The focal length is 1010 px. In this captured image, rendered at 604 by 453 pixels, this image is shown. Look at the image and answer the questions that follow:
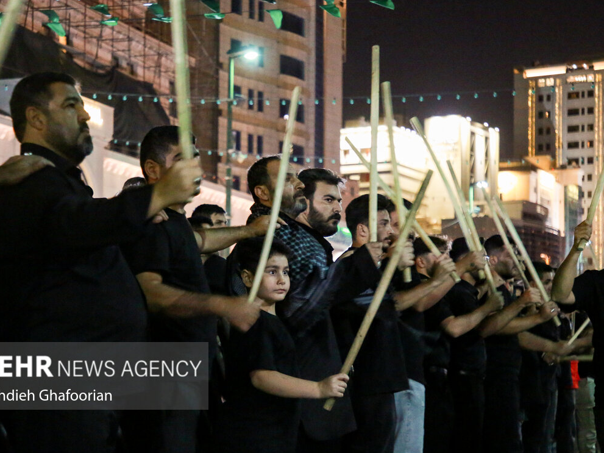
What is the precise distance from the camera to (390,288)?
18.2 feet

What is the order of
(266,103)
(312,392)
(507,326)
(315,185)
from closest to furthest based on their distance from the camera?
(312,392)
(315,185)
(507,326)
(266,103)

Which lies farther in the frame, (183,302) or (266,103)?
(266,103)

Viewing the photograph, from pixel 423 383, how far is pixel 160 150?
232 cm

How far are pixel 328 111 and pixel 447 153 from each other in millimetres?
25297

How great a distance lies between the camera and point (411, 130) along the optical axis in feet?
235

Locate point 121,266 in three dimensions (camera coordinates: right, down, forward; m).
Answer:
(-0.64, 0.14, 3.60)

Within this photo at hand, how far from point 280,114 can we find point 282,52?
10.5 feet

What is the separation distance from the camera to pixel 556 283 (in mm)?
5893

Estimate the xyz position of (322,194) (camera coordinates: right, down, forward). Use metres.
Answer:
(0.11, -0.17, 5.32)

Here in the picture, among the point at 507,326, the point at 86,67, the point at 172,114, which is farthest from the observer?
the point at 172,114

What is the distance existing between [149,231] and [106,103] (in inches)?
1072

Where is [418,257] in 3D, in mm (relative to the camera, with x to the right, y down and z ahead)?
(809, 216, 7014)

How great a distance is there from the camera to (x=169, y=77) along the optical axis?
38408 mm

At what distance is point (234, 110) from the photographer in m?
49.8

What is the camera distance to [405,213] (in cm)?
534

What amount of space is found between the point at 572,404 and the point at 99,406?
720cm

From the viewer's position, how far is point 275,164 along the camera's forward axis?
5223 mm

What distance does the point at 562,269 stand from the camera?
579 centimetres

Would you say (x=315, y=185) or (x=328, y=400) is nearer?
(x=328, y=400)

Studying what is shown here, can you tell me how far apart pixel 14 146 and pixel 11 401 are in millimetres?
19014

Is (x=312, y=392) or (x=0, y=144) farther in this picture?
(x=0, y=144)

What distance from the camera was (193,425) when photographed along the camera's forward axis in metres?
4.02
